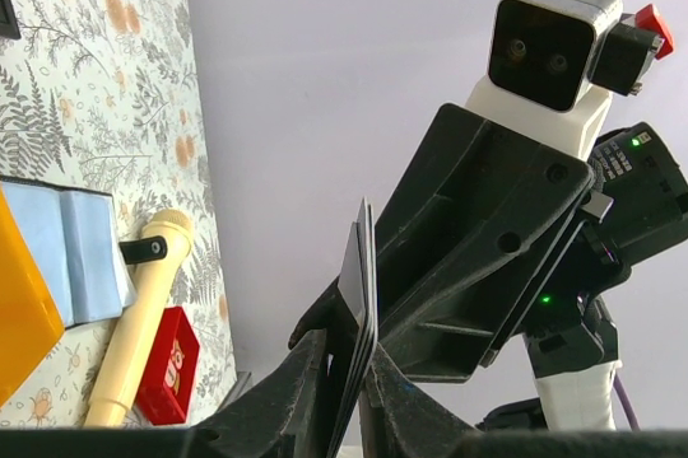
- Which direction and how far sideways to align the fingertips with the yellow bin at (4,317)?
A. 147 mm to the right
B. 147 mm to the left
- B
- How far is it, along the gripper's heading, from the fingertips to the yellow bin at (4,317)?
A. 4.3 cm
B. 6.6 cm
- A
